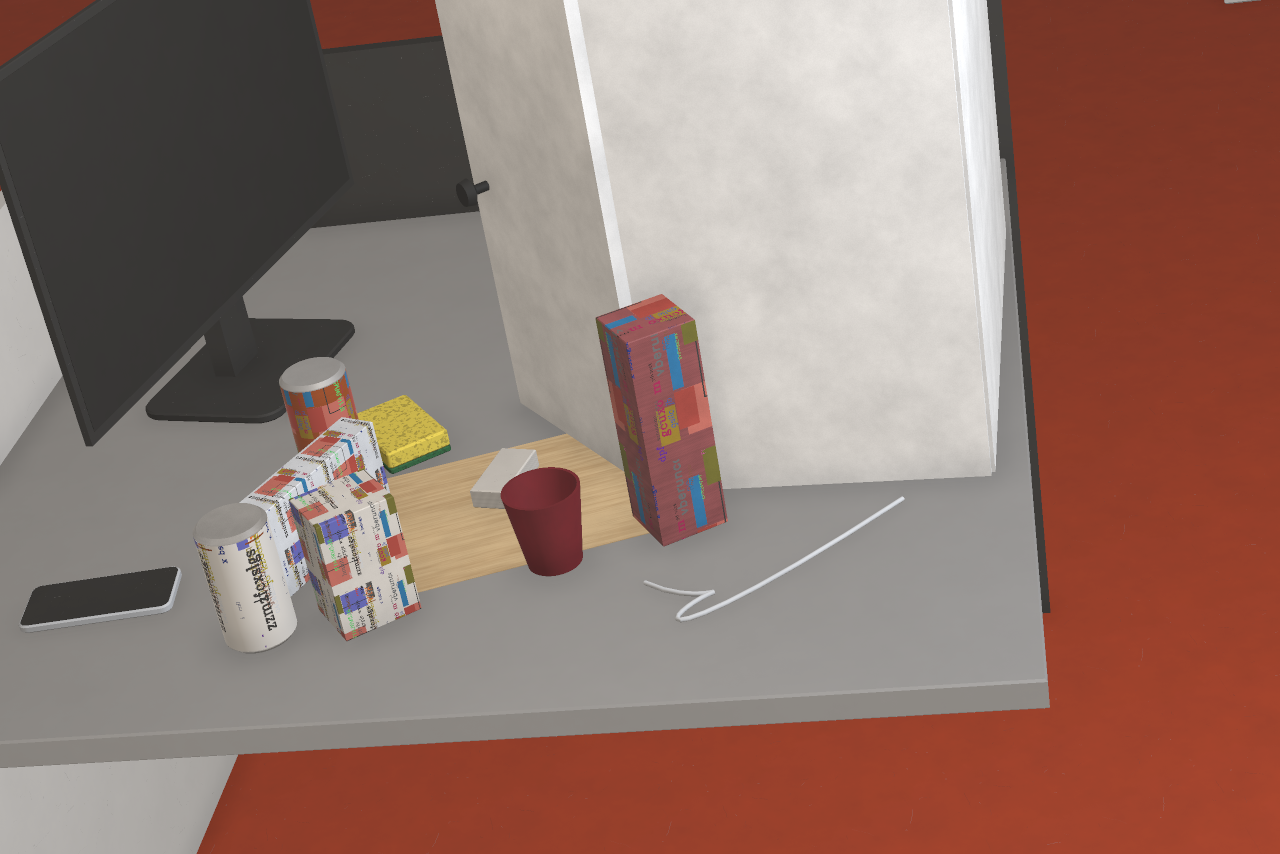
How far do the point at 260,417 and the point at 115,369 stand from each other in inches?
7.54

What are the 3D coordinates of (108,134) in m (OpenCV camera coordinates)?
(-0.523, -0.288, 2.156)

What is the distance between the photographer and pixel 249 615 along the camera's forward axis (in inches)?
75.62

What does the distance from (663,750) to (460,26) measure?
1.127m

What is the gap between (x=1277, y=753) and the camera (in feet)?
8.594

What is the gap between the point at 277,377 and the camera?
2.392 m

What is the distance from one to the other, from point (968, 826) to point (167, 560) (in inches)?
40.66

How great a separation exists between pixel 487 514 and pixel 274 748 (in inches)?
13.42

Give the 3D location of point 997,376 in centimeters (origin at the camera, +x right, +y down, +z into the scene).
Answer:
(34.7, -4.9, 212.5)

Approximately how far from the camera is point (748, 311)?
195.9cm

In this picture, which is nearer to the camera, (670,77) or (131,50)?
(670,77)

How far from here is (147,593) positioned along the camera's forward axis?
204.7 centimetres

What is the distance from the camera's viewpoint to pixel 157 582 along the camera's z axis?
6.763ft

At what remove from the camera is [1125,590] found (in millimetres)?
2954

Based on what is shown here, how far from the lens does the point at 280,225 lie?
2.472m

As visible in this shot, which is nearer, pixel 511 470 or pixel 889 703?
pixel 889 703

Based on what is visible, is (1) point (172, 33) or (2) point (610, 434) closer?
(2) point (610, 434)
